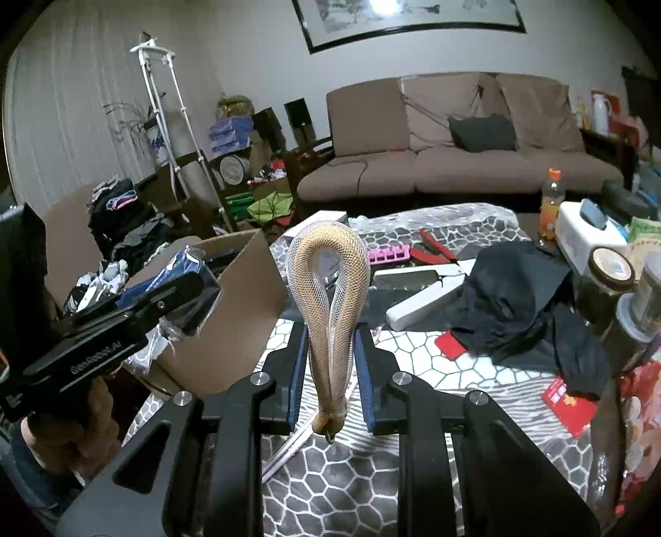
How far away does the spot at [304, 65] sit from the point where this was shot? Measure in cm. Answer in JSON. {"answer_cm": 151.9}
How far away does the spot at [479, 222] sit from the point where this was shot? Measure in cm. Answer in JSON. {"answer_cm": 53.4}
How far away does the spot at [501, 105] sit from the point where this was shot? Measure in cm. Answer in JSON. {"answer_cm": 106.0}
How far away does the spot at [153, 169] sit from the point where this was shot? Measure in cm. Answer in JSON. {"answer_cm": 128.7}
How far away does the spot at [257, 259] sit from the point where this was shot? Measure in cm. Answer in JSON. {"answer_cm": 40.6}
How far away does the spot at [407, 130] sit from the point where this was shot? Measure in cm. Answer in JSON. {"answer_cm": 136.5}
